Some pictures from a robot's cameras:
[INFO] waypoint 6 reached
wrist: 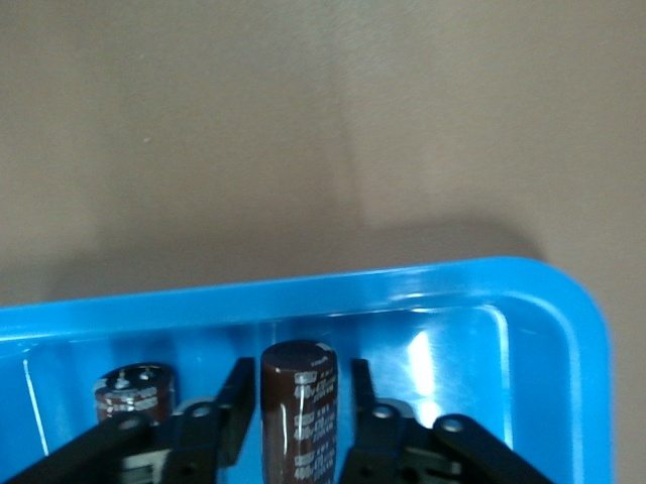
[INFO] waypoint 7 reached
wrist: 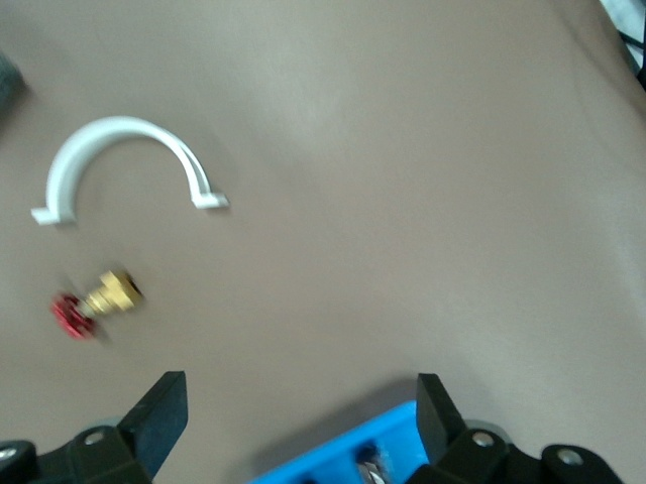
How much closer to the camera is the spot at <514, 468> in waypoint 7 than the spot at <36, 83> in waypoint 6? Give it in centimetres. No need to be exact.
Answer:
6 cm
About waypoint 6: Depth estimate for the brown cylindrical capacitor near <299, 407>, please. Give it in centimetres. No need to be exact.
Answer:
13 cm
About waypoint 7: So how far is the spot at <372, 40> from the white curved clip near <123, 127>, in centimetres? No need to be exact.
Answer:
26 cm
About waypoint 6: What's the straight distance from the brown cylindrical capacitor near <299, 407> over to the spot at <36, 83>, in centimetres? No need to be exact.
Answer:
17 cm
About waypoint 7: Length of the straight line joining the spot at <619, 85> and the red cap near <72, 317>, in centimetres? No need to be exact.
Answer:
58 cm
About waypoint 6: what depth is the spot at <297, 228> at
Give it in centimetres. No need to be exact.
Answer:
16 cm
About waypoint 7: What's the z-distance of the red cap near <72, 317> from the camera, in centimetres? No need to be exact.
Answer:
40 cm
